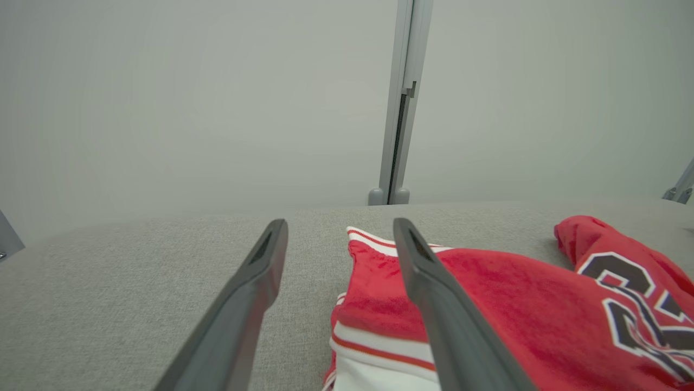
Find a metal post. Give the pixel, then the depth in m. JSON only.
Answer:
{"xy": [398, 102], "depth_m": 0.621}

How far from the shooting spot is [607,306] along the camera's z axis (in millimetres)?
132

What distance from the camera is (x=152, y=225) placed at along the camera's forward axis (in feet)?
1.101

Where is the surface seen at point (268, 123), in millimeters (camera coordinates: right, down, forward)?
(-182, -189, 600)

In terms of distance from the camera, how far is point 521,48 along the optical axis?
0.582m

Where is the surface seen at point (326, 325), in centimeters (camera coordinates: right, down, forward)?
(-1.6, 9.1, 20.2)

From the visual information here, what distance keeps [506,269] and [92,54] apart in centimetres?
76.0

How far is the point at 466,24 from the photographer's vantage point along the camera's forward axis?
548mm

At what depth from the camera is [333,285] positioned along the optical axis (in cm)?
23.8

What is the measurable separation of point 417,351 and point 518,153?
0.753 metres

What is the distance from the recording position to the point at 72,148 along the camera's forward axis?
0.563m

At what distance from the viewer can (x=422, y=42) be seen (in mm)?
560

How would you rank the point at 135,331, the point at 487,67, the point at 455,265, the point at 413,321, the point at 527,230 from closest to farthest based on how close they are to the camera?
the point at 413,321 < the point at 455,265 < the point at 135,331 < the point at 527,230 < the point at 487,67

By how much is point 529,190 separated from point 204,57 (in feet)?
2.983

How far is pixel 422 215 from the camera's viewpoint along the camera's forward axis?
0.366 meters

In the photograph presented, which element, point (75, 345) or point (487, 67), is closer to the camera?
point (75, 345)

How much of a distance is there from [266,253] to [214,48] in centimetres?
59.5

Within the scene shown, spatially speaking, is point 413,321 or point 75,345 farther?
point 75,345
